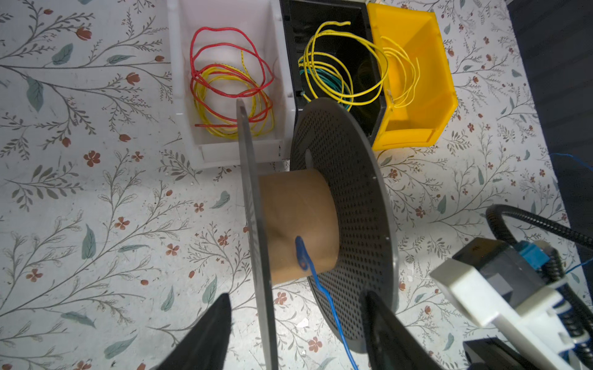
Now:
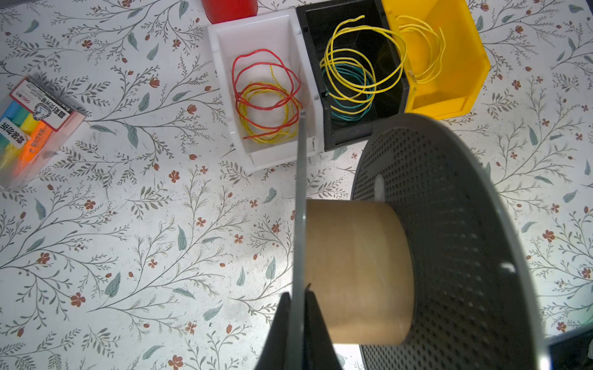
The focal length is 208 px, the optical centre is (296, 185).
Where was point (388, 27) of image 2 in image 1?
[372, 41]
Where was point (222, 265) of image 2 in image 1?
[144, 282]
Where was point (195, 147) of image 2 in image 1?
[129, 126]
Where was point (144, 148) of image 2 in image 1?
[51, 113]
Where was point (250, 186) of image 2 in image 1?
[198, 186]
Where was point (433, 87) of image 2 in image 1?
[404, 114]
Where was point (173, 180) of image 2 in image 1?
[90, 164]
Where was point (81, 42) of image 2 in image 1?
out of view
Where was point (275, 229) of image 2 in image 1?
[222, 241]
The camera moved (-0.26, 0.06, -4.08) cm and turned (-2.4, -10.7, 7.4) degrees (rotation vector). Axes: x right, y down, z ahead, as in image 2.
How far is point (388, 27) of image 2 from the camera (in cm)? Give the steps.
Match in image 1: (372, 41)
Lens distortion: small, but non-square pixels can throw off triangulation
Depth ≈ 28.5 cm
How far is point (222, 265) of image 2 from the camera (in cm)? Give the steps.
Match in image 1: (144, 282)
Lens distortion: small, but non-square pixels can throw off triangulation
Depth ≈ 31.2 cm
